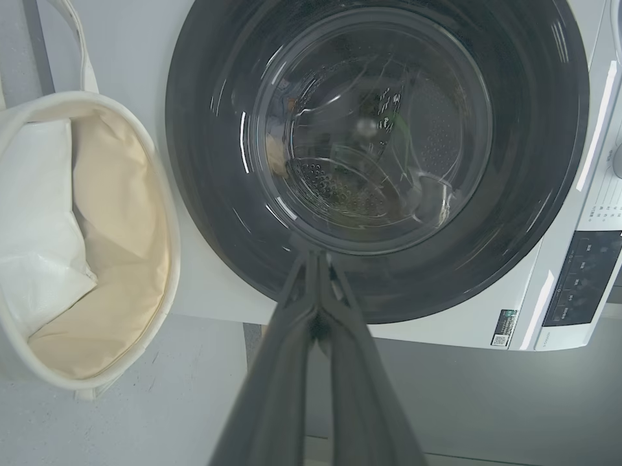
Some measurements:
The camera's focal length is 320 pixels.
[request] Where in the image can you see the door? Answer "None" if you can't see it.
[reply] <529, 130>
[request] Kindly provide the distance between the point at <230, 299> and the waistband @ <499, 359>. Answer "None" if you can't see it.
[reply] None
